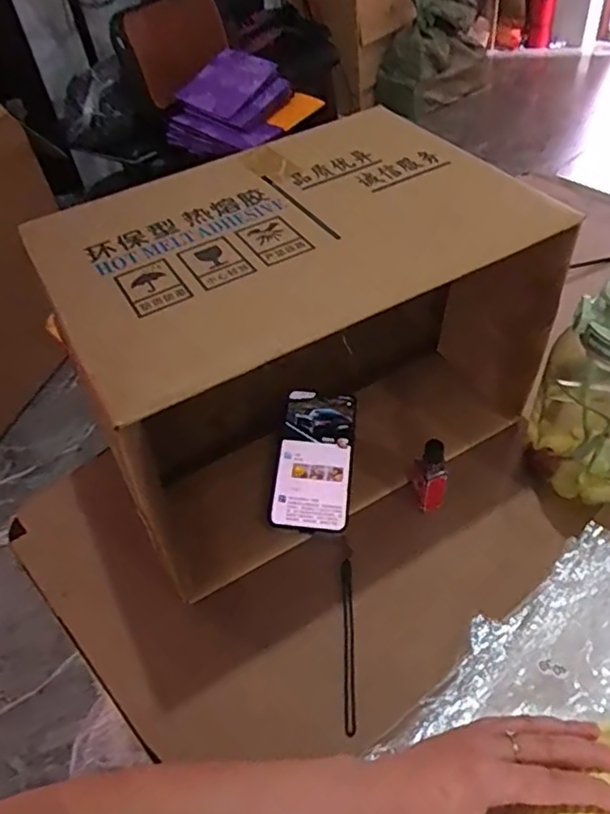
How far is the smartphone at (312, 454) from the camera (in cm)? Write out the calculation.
Opposite edges: (317, 392), (300, 531)
Physical span across the line of sight: about 14.1 cm
Span in pixels = sqrt((317 - 300)^2 + (531 - 392)^2) = 140 px
Focal length: about 600 px
Distance = focal length * physical span / span in pixels = 600 * 14.1 / 140 = 60.4 cm
